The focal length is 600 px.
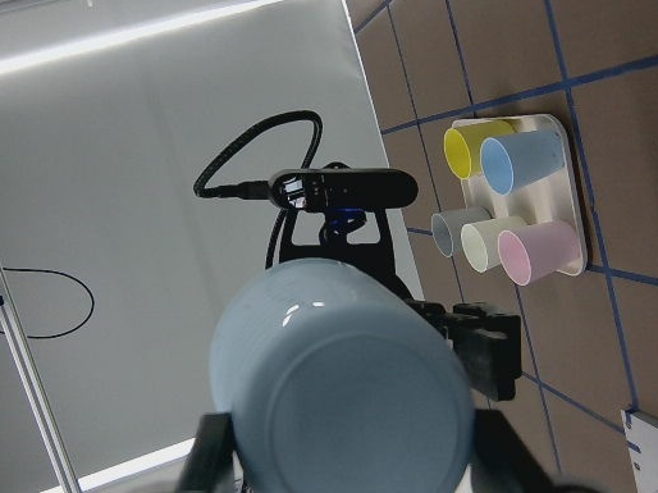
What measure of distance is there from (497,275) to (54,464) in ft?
3.376

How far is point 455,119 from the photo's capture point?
40.54 inches

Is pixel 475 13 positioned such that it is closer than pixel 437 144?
Yes

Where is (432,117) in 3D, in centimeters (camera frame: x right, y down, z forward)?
(19.3, -24.3, 111.7)

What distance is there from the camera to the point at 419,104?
1152 millimetres

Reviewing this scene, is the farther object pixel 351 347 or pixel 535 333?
pixel 535 333

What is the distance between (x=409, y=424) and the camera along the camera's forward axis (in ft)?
0.489

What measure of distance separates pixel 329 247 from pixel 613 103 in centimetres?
46.8

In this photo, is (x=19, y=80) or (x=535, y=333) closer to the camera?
(x=535, y=333)

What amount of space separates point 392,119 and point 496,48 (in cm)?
48.3

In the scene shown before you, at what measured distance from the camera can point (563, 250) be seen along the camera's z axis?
2.566 ft

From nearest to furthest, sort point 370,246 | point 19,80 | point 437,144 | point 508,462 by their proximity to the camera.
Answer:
point 508,462
point 370,246
point 437,144
point 19,80

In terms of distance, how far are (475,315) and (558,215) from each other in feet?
1.959

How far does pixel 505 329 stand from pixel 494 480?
11.8 centimetres

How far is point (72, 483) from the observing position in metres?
1.323

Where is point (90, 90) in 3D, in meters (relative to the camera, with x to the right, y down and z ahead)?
(-0.921, -0.603, 2.248)

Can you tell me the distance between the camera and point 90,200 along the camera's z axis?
229.7cm

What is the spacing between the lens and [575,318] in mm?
866

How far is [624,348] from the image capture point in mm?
783

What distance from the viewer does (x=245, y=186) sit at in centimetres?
38.7

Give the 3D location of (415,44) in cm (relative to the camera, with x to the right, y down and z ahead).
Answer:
(15.7, -36.9, 108.0)

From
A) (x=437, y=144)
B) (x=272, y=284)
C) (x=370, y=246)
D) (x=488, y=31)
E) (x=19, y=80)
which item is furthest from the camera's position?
(x=19, y=80)

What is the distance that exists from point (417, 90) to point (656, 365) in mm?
639
